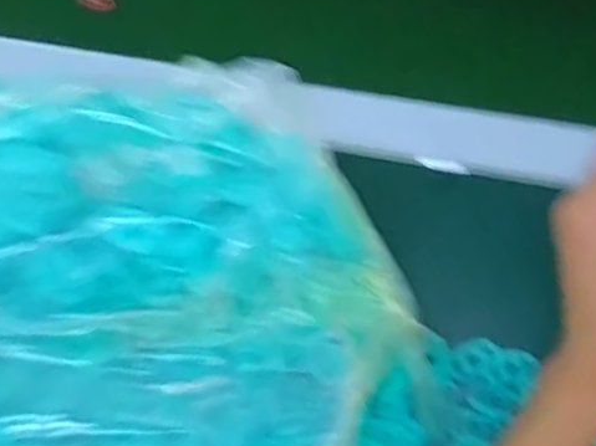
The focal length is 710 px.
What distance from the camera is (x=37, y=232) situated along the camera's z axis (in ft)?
1.225

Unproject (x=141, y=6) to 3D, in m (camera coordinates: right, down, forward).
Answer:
(-0.152, -0.223, 0.782)

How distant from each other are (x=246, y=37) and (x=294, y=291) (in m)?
0.496

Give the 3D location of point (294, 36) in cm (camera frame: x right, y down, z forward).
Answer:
(0.1, -19.8, 76.9)

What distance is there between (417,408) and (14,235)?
22.2 cm

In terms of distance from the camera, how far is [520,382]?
1.289ft

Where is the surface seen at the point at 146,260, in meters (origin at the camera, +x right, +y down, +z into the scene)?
(-0.069, 0.018, 0.372)

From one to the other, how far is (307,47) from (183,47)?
0.432 ft

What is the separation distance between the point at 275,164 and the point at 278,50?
44.2 centimetres

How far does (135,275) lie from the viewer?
370mm

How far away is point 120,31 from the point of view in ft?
2.588

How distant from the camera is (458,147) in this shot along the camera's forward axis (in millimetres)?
454

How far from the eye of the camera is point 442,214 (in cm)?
45.8

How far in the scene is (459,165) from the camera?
0.450m

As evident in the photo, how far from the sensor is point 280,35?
77.4cm

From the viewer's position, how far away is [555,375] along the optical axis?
0.344m
